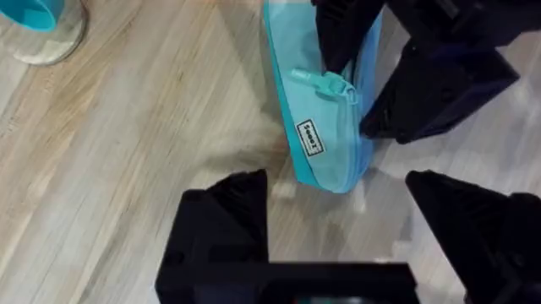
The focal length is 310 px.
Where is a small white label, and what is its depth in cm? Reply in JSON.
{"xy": [310, 140], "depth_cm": 28.2}
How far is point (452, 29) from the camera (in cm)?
13.6
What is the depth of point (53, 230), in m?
0.34
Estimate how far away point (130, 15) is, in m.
0.36
